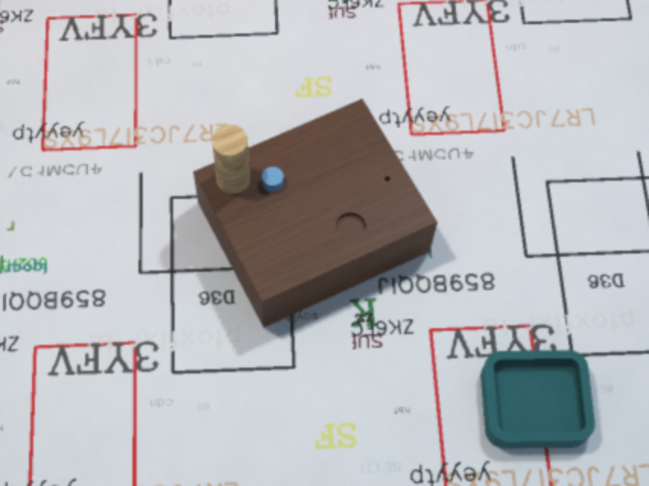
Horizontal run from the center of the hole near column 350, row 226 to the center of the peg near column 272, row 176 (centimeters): 7
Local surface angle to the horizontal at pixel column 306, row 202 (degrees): 0
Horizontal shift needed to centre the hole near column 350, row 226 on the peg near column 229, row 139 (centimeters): 10
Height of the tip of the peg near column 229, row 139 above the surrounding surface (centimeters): 6
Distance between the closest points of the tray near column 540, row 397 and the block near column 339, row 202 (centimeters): 11
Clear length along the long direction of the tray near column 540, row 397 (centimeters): 7
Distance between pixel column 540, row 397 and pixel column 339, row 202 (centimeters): 22
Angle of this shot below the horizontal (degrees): 64
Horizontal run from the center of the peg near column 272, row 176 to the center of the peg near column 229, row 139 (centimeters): 3
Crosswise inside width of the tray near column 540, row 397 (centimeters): 6
